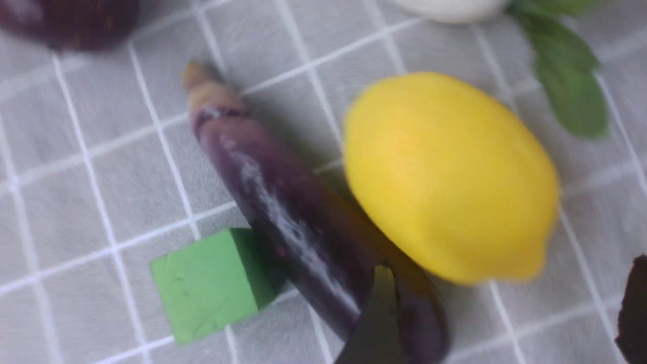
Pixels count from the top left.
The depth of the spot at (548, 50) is 20.6 cm.
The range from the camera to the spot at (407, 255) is 17.6 cm.
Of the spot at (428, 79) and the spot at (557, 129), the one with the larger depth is the spot at (557, 129).
